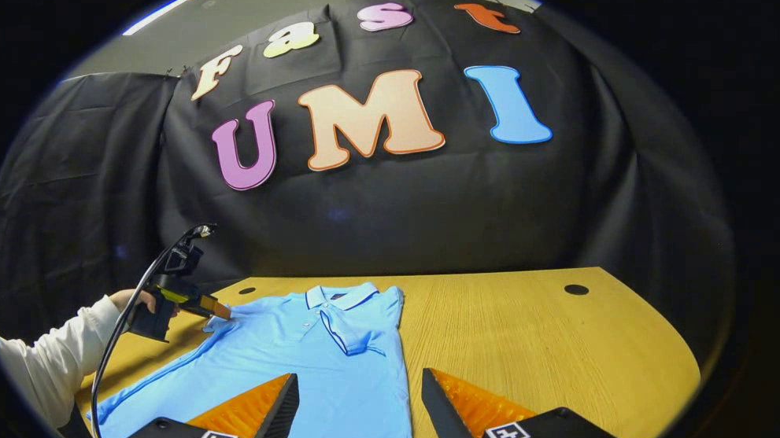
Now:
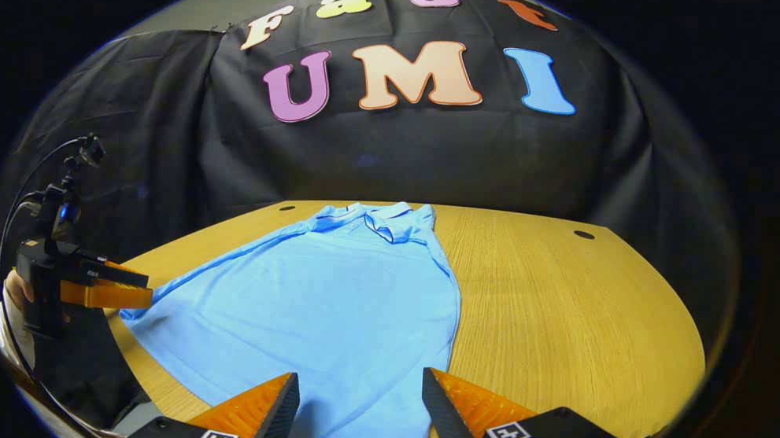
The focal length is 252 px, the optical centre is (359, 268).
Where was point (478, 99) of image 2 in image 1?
[440, 141]
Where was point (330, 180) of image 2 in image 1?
[290, 254]
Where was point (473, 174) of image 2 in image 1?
[444, 234]
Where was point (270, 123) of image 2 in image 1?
[222, 192]
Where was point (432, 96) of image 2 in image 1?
[388, 145]
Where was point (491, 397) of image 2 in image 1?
on the gripper
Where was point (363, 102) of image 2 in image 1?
[312, 162]
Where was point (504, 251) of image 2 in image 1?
[486, 350]
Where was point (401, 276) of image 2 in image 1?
[353, 414]
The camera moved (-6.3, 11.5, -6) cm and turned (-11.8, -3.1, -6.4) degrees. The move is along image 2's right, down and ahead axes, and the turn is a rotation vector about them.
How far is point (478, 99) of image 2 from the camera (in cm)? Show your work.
In image 1: (440, 141)
Lens distortion: too large to triangulate
Depth ≈ 48.2 cm
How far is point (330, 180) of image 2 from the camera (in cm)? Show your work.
In image 1: (290, 254)
Lens distortion: too large to triangulate
Depth ≈ 80.7 cm
